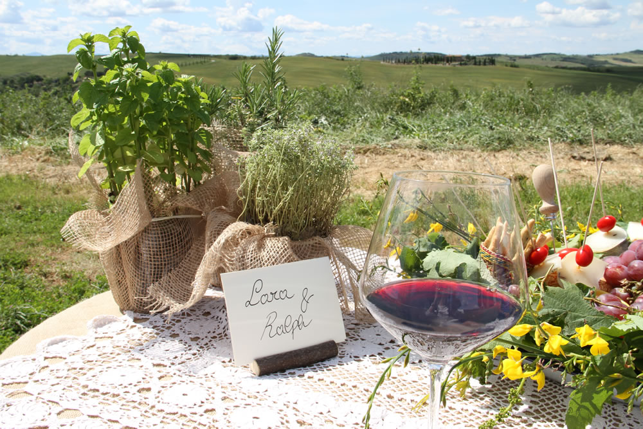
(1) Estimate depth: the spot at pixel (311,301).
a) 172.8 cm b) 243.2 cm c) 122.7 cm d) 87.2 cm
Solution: d
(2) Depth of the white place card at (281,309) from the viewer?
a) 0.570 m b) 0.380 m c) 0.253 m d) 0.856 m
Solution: d
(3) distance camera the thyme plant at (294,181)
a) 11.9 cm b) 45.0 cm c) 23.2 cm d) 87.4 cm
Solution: d
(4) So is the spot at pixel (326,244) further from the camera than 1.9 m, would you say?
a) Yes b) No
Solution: b
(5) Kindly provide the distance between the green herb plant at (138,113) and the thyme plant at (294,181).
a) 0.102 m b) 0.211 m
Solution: b
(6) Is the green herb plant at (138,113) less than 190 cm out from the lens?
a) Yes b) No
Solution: a
